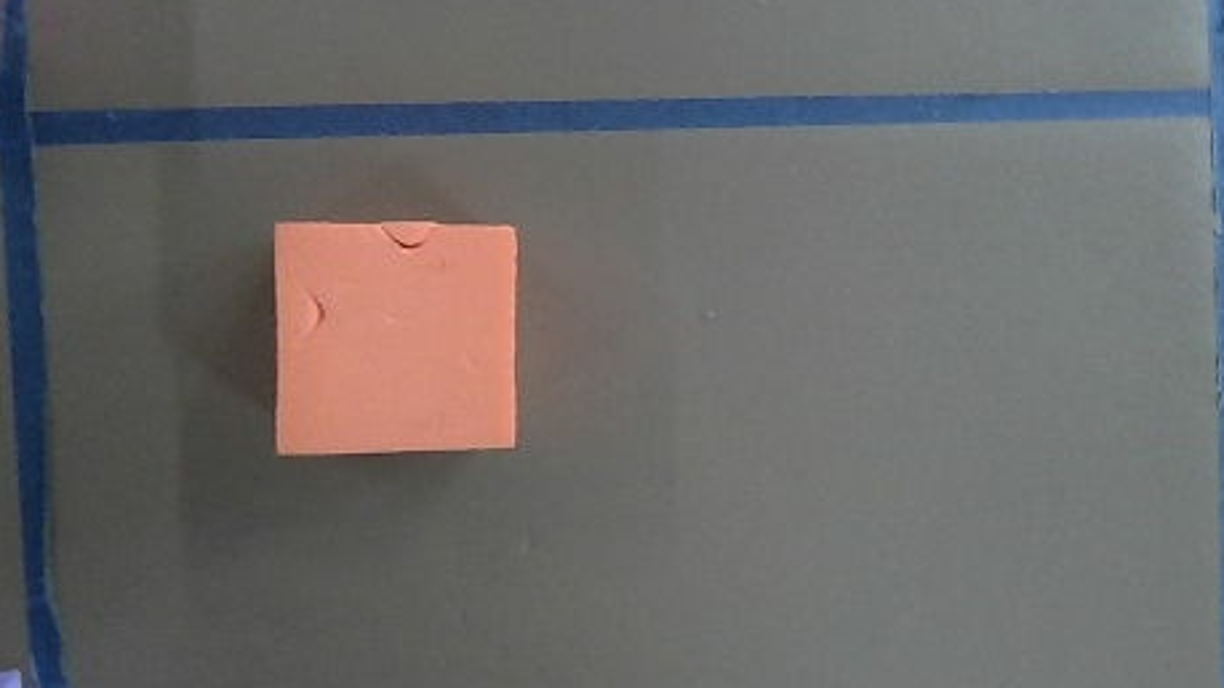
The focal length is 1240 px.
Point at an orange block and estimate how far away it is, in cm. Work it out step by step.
Position in the image: (396, 308)
Edges: (278, 338), (513, 338)
Apparent size = 513 - 278 = 235 px
Physical size ~ 5.9 cm
Depth = focal length * physical size / apparent size = 1240 * 5.9 / 235 = 31.1 cm
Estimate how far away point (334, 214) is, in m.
0.370
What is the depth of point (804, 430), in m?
0.408
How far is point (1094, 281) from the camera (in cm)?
43.1
